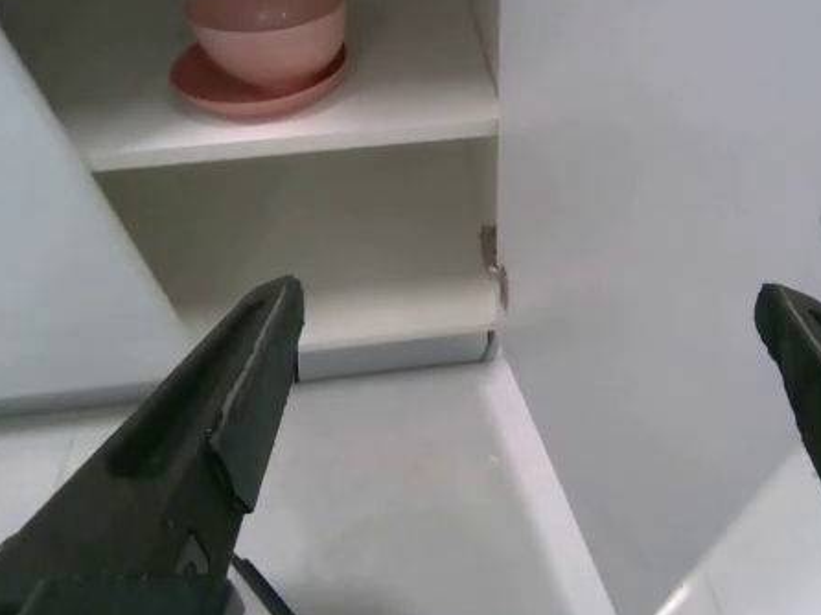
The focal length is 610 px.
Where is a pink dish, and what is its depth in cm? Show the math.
Pixel: (297, 35)
Edges: (196, 36), (343, 36)
Size in the image = 343 - 196 = 147 px
Physical size ≈ 12.3 cm
Depth = focal length × physical size / size in the image = 610 × 12.3 / 147 = 51.0 cm
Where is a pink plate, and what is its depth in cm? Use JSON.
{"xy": [219, 94], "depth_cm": 53.3}
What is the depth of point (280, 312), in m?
0.109
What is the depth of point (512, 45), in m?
0.468
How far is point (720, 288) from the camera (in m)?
0.280
